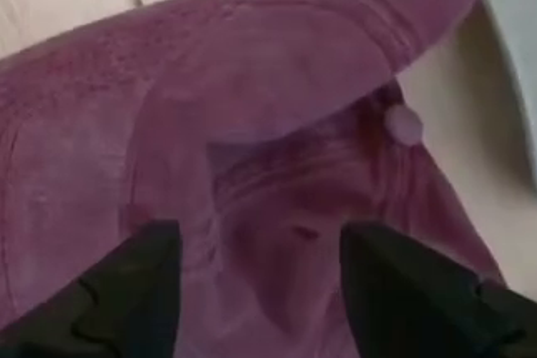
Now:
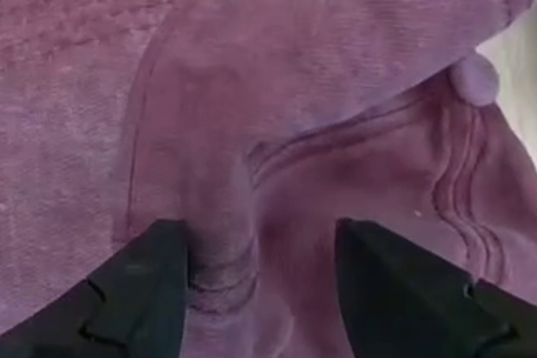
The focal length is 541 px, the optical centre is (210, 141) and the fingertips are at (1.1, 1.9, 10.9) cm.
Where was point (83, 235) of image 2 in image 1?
[99, 222]
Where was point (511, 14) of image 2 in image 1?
[394, 67]
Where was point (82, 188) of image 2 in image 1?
[98, 188]
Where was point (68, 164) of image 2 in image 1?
[90, 170]
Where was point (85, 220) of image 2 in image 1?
[100, 211]
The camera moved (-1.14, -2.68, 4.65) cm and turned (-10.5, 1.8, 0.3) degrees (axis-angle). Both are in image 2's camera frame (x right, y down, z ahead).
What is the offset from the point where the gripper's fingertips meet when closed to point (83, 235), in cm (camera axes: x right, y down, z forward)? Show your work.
In image 1: (99, 222)
Lens distortion: small
With the camera's turn undone = (99, 222) rotated by (10.5, -1.8, -0.3) degrees = (83, 123)
Disparity in y = 123 - 235 = -112 px
Pixels from centre = 123 - 141 = -18 px
Depth = (focal length * move down - pixels from centre * move ahead) / disparity = (541 * (-2.68) - (-18) * 4.65) / (-112) = (-1449.88 - (-83.7)) / (-112) = -1366.18 / (-112) = 12.2 cm
Right of the camera = (x - centre x) * depth / focal length = (83 - 210) * 12.2 / 541 = -2.9 cm
Down from the camera = (y - centre y) * depth / focal length = (235 - 141) * 12.2 / 541 = 2.1 cm
From the fingertips = (right, down, depth) - fingertips = (-2.9, 2.1, 12.2) - (1.1, 1.9, 10.9) = (-4.0, 0.2, 1.3) cm
Between the fingers? maybe
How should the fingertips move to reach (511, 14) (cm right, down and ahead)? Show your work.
In image 1: (394, 67)
Lens distortion: small
With the camera's turn undone = (394, 67) rotated by (10.5, -1.8, -0.3) degrees = (382, -37)
Disparity in x = 382 - 511 = -129 px
Pixels from centre = 382 - 210 = 172 px
Depth = (focal length * move right - pixels from centre * move ahead) / disparity = (541 * (-1.14) - 172 * 4.65) / (-129) = (-616.74 - 799.8) / (-129) = -1416.54 / (-129) = 11.0 cm
Right of the camera = (x - centre x) * depth / focal length = (511 - 210) * 11.0 / 541 = 6.1 cm
Down from the camera = (y - centre y) * depth / focal length = (14 - 141) * 11.0 / 541 = -2.6 cm
From the fingertips = (right, down, depth) - fingertips = (6.1, -2.6, 11.0) - (1.1, 1.9, 10.9) = (5.0, -4.5, 0.1) cm
Between the fingers? no
